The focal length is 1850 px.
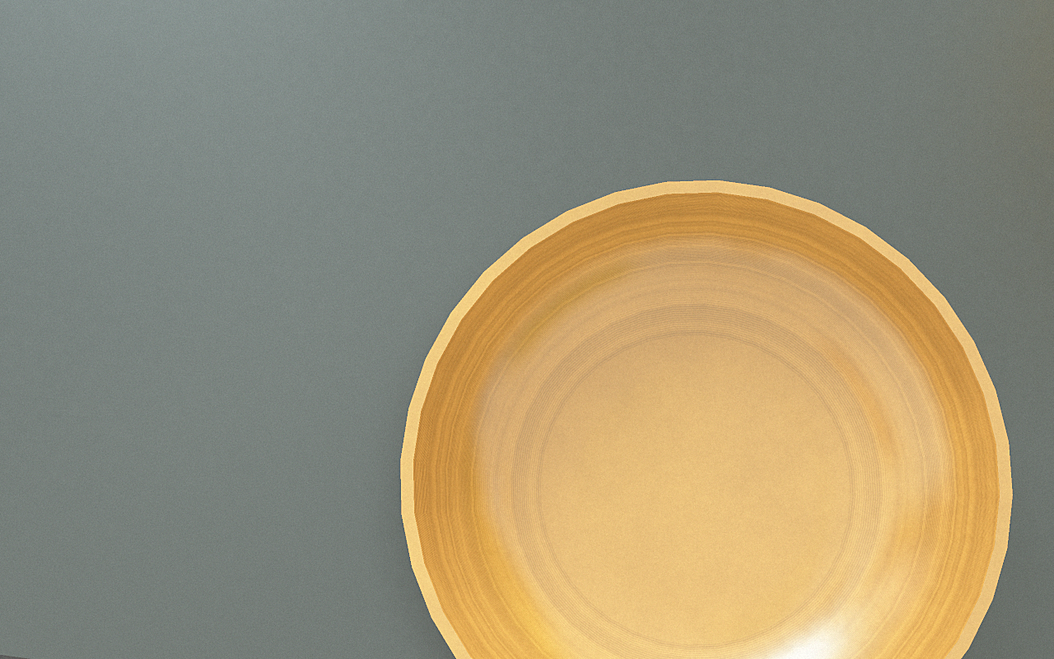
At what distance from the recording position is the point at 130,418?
47.0cm

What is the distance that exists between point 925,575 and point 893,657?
0.022 meters

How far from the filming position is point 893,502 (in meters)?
0.457

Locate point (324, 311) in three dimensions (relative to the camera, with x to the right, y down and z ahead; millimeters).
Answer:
(-52, -5, 474)

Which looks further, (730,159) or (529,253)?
(730,159)

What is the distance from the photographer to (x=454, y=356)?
444mm

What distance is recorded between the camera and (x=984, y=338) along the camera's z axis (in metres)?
0.473

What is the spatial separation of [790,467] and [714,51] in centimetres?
11.1

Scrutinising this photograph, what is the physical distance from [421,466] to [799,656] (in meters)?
0.104

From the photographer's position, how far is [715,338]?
1.538 feet

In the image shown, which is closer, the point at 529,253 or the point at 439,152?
the point at 529,253

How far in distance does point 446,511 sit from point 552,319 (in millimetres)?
55

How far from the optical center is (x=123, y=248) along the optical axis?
0.477 m

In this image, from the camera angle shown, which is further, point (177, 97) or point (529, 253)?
point (177, 97)

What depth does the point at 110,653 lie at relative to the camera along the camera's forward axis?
0.460 meters

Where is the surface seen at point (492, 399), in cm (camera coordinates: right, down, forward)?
(-0.9, 1.7, 45.7)

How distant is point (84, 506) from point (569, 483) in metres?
0.122

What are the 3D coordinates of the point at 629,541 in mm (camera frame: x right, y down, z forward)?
(26, 53, 461)

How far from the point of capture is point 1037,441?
18.44 inches

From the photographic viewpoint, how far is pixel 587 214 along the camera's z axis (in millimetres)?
445

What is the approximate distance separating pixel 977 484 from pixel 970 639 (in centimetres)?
3.7
